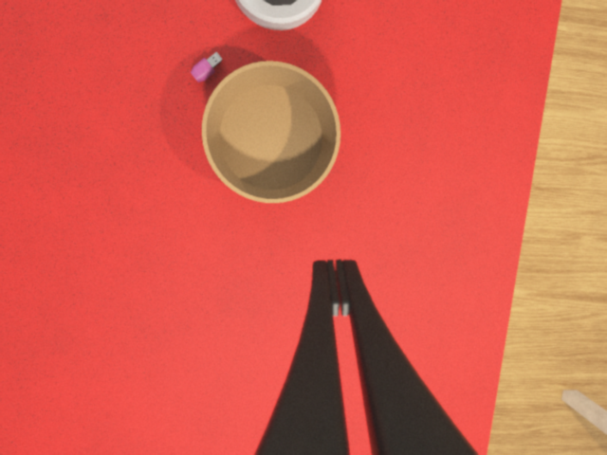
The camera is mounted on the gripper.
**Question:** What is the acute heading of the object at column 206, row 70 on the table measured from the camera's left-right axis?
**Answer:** 38°

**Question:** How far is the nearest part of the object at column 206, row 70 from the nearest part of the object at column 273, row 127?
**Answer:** 1.0 in

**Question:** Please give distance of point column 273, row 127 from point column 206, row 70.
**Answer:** 3.1 in

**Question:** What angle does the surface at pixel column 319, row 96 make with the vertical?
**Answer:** 6°

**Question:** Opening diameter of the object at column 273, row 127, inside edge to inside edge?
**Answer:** 4.4 in

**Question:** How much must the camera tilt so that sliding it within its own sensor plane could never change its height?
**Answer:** 11°

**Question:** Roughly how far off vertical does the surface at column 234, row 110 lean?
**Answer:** 89°

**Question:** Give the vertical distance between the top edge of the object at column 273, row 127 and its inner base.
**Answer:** 1.8 in

